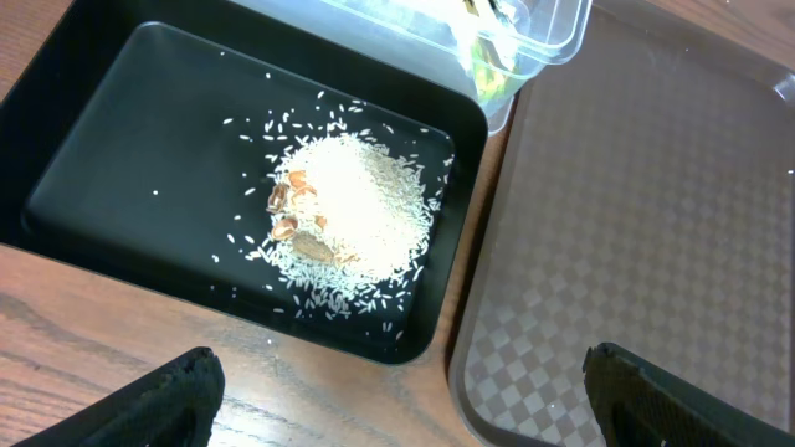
**Would a move to the left bring the gripper in line with the black tray at <147, 68>?**
yes

**Measured only along the gripper's pointing direction, how far away from the fingertips is the black tray at <147, 68>?**
Approximately 22.9 centimeters.

